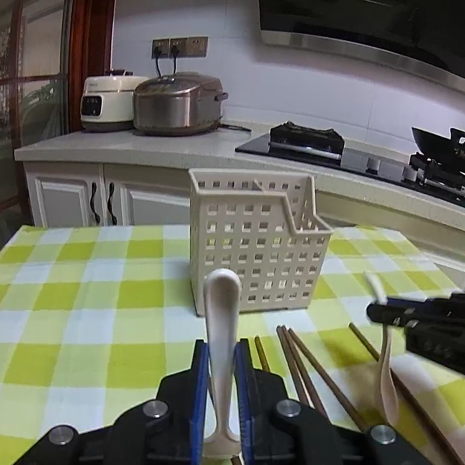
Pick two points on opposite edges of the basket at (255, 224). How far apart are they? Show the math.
Physical span ≈ 16.2 cm
Edges: (260, 171), (261, 310)
Span in the image = √((261 - 260)² + (310 - 171)²) = 139 px
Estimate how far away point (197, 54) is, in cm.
103.6
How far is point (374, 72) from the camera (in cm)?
87.2
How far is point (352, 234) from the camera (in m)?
0.58
